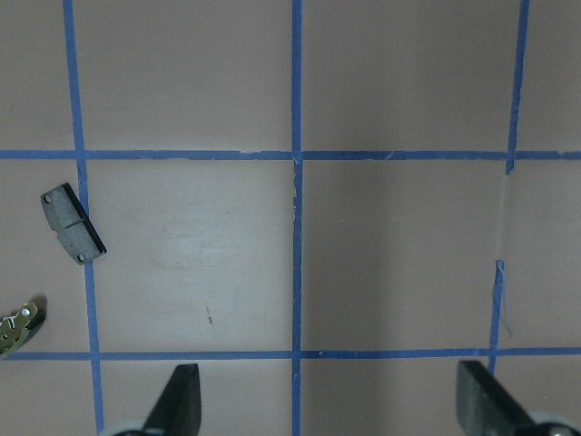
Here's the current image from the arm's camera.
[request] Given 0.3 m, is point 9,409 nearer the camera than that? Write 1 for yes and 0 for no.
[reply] 0
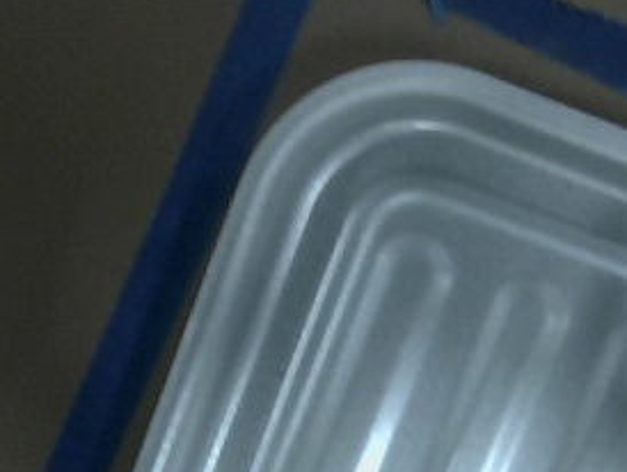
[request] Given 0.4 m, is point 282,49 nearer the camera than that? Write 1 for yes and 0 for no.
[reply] 1
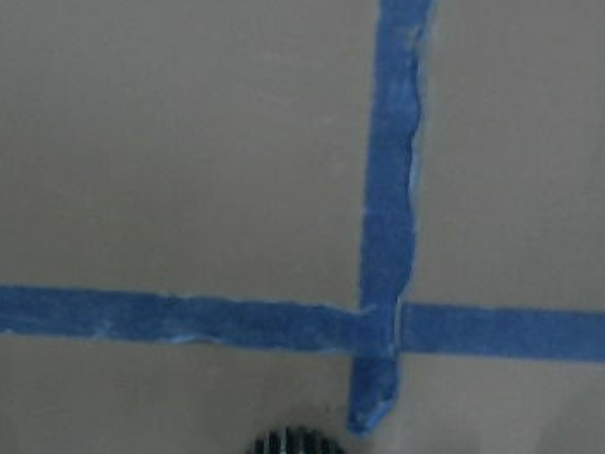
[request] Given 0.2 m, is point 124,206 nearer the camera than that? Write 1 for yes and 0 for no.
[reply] 1
